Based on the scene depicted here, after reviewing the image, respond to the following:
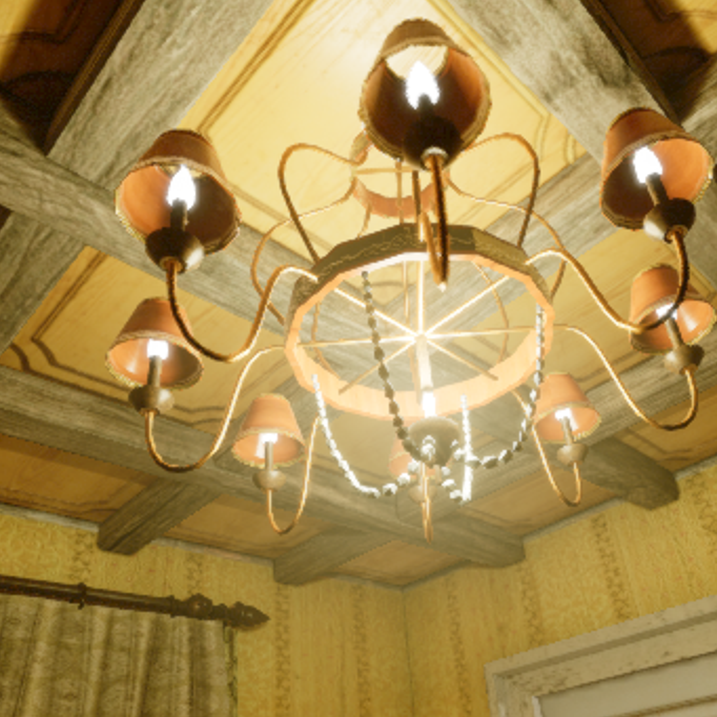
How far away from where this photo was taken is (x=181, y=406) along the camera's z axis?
7.25ft

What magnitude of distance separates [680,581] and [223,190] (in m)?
2.50

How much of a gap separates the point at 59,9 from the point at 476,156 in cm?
80

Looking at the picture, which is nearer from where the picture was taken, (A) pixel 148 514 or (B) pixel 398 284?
(B) pixel 398 284

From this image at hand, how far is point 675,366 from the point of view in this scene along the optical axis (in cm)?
112

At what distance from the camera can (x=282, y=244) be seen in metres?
1.68

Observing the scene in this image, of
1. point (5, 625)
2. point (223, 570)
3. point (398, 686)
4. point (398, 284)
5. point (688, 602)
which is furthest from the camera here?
point (398, 686)

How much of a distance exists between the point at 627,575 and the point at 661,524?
0.89ft

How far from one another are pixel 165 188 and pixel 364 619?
3.00 meters

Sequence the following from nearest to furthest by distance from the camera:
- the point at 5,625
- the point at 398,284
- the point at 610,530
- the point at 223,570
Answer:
1. the point at 398,284
2. the point at 5,625
3. the point at 610,530
4. the point at 223,570

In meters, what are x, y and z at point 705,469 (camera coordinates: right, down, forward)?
(1.49, 0.48, 2.71)

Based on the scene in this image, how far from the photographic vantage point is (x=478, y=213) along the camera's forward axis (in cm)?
161

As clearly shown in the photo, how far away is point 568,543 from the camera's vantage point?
10.1ft

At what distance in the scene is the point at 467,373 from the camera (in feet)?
6.57

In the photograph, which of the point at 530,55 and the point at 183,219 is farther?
the point at 530,55

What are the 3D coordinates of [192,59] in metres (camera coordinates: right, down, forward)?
(-0.26, -0.48, 1.20)

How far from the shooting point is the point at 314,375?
127cm

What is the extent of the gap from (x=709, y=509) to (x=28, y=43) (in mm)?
2697

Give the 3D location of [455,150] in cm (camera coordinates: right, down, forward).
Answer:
(11, -23, 77)

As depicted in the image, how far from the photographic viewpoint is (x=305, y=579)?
328 cm

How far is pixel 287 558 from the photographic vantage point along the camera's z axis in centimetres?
326

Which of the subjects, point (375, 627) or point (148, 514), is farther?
point (375, 627)

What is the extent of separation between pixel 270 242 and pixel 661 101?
897 millimetres
